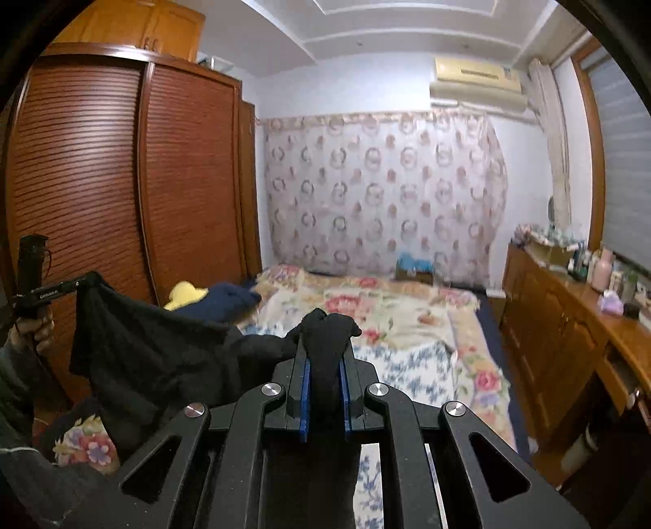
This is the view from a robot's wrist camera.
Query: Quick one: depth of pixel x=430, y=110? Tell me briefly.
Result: Depth: 1.60 m.
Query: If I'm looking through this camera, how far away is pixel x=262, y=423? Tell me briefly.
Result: Depth: 0.06 m.
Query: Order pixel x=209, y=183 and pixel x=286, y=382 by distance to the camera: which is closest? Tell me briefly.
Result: Pixel x=286, y=382 is in front.
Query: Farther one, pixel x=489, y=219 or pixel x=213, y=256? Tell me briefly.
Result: The more distant is pixel x=489, y=219.
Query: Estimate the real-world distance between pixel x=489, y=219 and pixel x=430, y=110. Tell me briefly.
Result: The distance is about 1.01 m.
